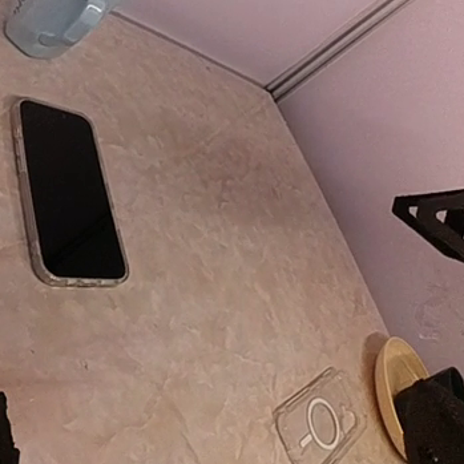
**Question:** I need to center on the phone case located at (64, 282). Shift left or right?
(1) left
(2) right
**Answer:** (1) left

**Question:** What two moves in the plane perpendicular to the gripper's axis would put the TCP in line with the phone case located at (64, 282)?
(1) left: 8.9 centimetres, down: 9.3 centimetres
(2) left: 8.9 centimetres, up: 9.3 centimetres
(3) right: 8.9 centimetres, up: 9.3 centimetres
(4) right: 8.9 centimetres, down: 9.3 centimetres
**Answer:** (1) left: 8.9 centimetres, down: 9.3 centimetres

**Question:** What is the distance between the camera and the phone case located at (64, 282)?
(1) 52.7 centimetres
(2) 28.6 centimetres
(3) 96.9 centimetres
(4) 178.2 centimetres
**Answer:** (2) 28.6 centimetres

